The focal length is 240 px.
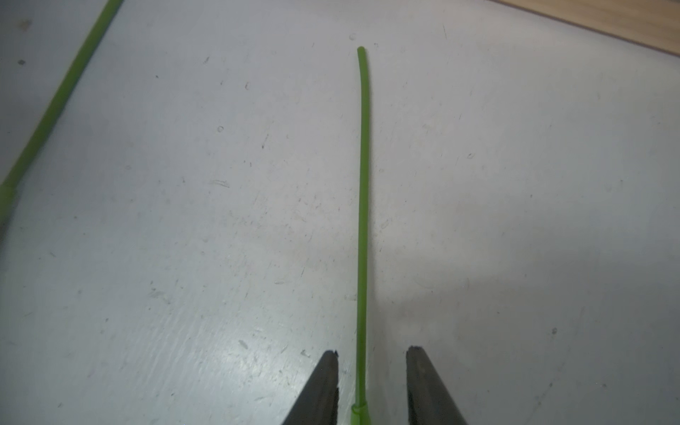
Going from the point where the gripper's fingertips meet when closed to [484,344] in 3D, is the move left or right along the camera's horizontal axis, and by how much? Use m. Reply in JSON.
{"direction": "right", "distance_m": 0.057}

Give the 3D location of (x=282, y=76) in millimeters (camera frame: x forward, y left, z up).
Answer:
(149, 46, 86)

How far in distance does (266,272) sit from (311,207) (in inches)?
1.62

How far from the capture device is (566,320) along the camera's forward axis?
0.12 metres

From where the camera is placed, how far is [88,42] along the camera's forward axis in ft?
0.53

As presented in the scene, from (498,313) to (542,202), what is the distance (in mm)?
60

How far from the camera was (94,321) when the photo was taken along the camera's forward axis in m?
0.13

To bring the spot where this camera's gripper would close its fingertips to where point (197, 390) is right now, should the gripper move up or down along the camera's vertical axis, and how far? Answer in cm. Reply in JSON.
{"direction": "down", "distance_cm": 3.0}

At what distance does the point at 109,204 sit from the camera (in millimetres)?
142

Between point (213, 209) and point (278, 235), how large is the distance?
0.04 meters

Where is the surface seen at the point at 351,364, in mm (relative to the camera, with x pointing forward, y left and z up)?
(118, 2, -66)

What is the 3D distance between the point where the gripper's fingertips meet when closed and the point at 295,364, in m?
0.05

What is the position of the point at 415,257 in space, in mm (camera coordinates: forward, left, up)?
(125, -31, -17)

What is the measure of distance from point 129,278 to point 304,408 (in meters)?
0.14

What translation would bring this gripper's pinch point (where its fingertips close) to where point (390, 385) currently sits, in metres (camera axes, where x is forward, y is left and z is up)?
(0.020, -0.012, -0.023)

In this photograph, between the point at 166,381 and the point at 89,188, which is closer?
the point at 166,381

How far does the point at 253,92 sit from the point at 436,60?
114mm

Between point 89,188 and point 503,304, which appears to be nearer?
point 503,304

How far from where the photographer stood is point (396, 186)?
13.2cm

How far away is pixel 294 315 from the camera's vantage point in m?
0.12

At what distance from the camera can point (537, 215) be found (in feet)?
0.41

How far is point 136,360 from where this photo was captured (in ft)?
0.41

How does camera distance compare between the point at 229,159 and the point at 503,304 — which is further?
the point at 229,159

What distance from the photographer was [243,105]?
148mm

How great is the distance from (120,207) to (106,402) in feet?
0.32
